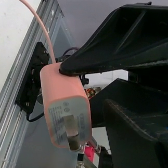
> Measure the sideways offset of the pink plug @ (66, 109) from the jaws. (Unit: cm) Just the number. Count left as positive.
-1.3
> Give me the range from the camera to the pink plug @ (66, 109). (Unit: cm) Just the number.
12.1
